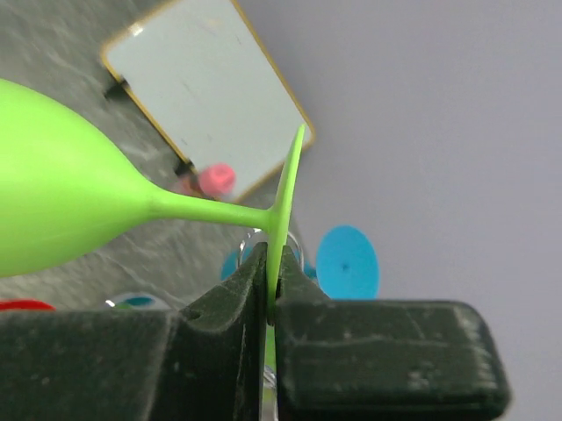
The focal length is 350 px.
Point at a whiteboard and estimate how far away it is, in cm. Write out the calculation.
Position in the image: (196, 67)
Edge pixels: (161, 132), (263, 49)
Size in the image = √((263 - 161)² + (132 - 49)²) = 132 px
Physical size ≈ 20.8 cm
Depth = focal length · physical size / size in the image = 350 · 20.8 / 132 = 55.2 cm
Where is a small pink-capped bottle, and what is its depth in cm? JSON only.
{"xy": [213, 183], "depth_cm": 46.2}
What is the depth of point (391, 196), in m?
0.59
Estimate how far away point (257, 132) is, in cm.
57.9
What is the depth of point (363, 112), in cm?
57.1
